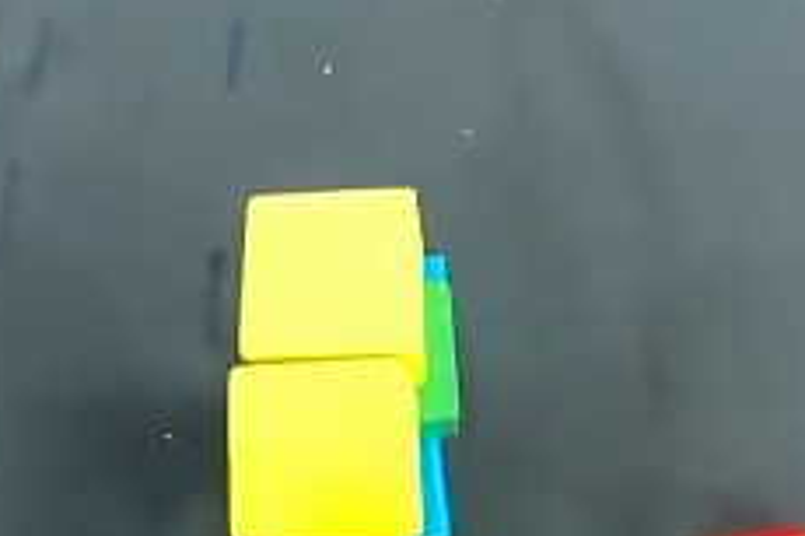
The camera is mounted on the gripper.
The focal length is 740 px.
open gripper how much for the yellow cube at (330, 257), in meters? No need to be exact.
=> 0.03 meters.
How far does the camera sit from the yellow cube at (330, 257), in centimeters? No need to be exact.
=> 13 centimeters.
